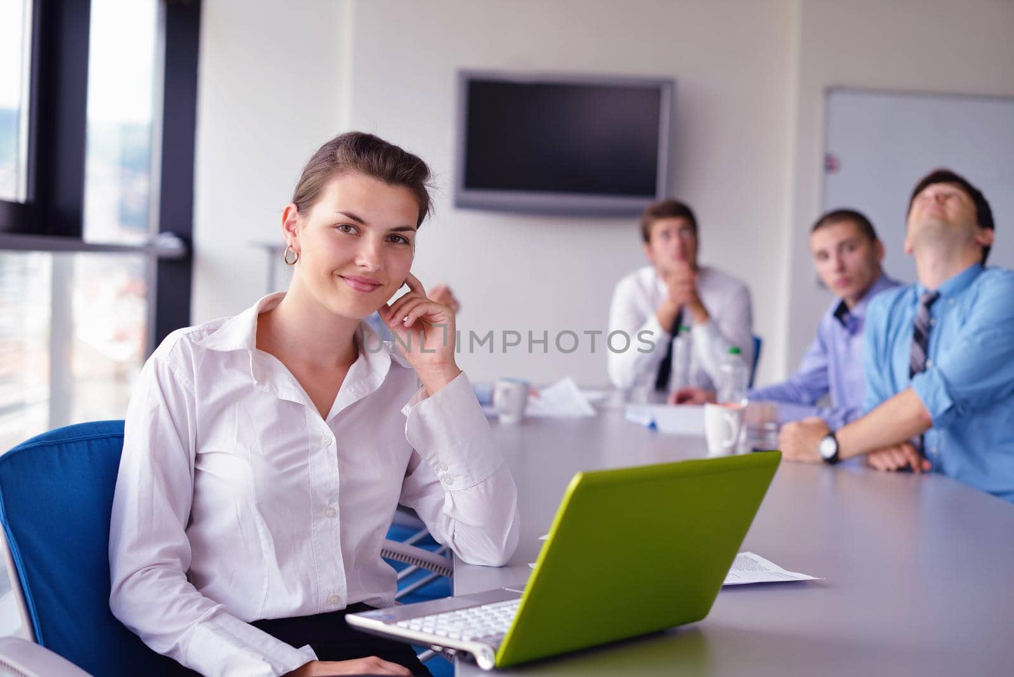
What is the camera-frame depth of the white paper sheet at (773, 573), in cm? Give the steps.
Opposite edges: (722, 584), (819, 578)
Physical span across the view ≈ 13.2 cm
Span in the image = √((819 − 722)² + (584 − 578)²) = 97 px
Focal length ≈ 900 px
Distance = focal length × physical span / span in the image = 900 × 13.2 / 97 = 122.5 cm
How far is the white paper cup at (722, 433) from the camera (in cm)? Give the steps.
Opposite edges: (723, 404), (723, 456)
Physical span across the view ≈ 12.4 cm
Span in the image = 456 − 404 = 52 px
Distance = focal length × physical span / span in the image = 900 × 12.4 / 52 = 214.6 cm
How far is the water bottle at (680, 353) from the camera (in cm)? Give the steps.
Opposite edges: (686, 323), (681, 387)
Physical span across the view ≈ 22.4 cm
Span in the image = √((686 − 681)² + (387 − 323)²) = 64 px
Distance = focal length × physical span / span in the image = 900 × 22.4 / 64 = 315.0 cm
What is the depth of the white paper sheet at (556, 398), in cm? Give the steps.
Opposite edges: (525, 412), (596, 411)
Physical span across the view ≈ 21.3 cm
Span in the image = √((596 − 525)² + (412 − 411)²) = 71 px
Distance = focal length × physical span / span in the image = 900 × 21.3 / 71 = 270.0 cm
